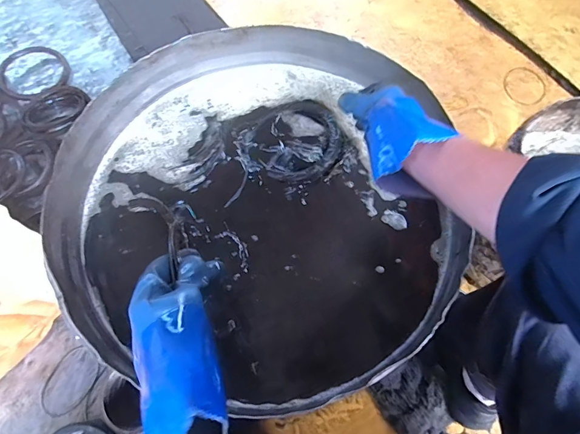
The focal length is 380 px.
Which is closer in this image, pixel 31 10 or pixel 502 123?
pixel 502 123

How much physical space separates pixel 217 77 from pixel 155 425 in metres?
0.534

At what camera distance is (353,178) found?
0.581m

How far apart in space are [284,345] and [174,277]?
188mm

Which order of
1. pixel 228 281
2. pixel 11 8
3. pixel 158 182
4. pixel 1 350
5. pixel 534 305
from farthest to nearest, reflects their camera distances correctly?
pixel 11 8 > pixel 1 350 > pixel 158 182 > pixel 228 281 > pixel 534 305

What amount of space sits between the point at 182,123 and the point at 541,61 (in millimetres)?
917

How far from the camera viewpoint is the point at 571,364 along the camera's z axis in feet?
1.145

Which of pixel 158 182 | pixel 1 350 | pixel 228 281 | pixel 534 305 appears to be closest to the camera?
pixel 534 305

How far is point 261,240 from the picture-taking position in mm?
545

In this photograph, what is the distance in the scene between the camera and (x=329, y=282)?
1.735 feet

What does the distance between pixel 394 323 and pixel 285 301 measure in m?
0.152

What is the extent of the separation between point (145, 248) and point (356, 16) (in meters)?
0.906

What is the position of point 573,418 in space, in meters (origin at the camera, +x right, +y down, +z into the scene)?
(0.263, 0.188, 0.350)

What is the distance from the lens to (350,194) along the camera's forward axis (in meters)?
0.573

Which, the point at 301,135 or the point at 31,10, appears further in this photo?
the point at 31,10

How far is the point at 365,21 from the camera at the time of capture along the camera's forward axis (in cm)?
106.4

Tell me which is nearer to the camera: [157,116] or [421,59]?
[157,116]

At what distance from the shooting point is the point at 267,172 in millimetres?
586

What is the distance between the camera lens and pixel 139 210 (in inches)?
21.85

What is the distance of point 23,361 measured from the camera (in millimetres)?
729

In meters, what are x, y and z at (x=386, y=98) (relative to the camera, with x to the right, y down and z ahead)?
(0.119, -0.146, 0.463)

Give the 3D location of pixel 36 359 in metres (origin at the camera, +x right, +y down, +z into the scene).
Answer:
(-0.487, 0.275, 0.723)

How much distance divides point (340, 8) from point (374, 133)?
2.668 ft
